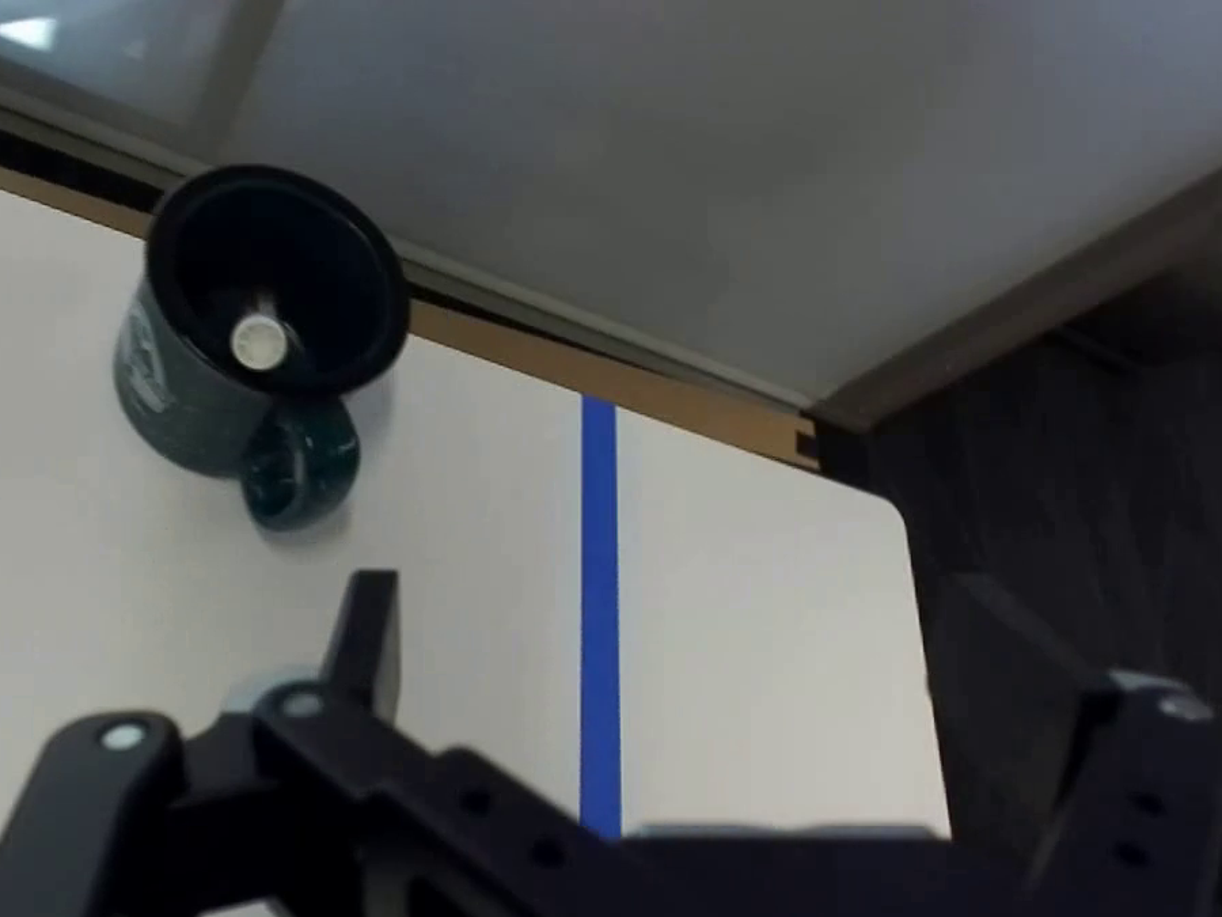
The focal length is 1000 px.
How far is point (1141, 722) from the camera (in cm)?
11.2
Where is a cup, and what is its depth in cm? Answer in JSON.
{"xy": [190, 396], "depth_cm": 37.6}
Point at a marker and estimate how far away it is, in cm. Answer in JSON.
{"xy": [261, 341], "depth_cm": 34.9}
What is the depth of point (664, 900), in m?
0.076
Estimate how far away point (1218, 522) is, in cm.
259.7
